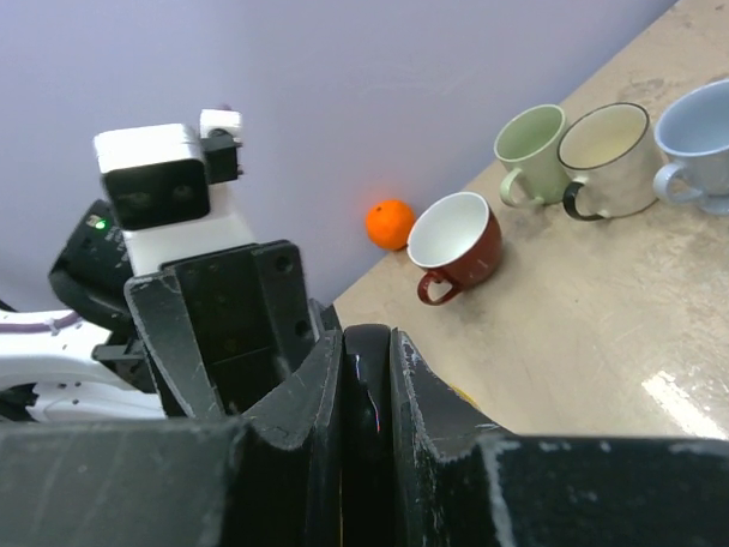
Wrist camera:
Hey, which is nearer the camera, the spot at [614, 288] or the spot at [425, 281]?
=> the spot at [614, 288]
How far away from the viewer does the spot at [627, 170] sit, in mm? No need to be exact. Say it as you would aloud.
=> four hundred fifty-one millimetres
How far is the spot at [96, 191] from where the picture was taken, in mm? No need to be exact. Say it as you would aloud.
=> six hundred twenty-three millimetres
